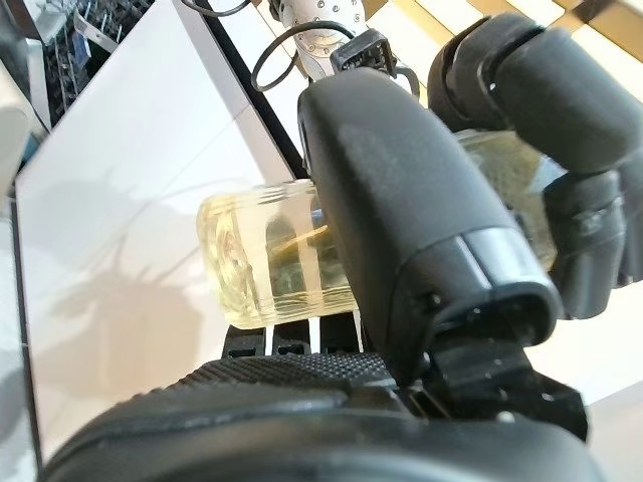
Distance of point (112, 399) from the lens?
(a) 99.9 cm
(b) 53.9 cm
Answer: (b) 53.9 cm
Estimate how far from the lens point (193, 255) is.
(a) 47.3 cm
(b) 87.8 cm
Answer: (a) 47.3 cm
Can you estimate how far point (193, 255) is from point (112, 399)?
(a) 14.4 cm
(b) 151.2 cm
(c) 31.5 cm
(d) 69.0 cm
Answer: (c) 31.5 cm
